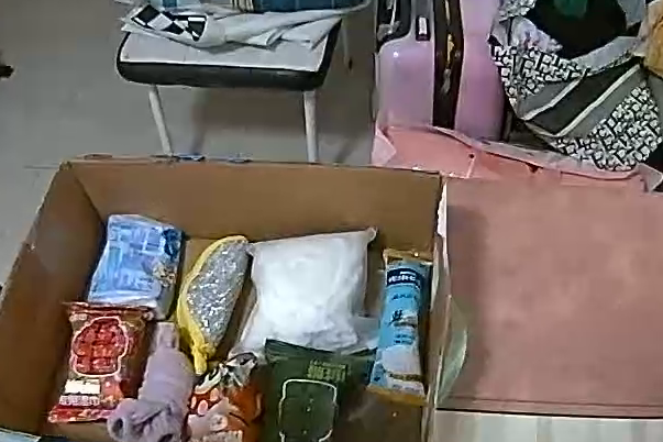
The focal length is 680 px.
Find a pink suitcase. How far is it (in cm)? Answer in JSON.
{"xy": [433, 20], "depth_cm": 117.4}
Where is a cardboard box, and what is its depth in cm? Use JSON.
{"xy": [208, 199], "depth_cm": 59.4}
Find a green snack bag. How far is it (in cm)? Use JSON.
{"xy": [306, 383], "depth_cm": 50.3}
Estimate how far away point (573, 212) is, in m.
0.645
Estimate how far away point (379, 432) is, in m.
0.527
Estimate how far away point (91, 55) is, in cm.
193.9
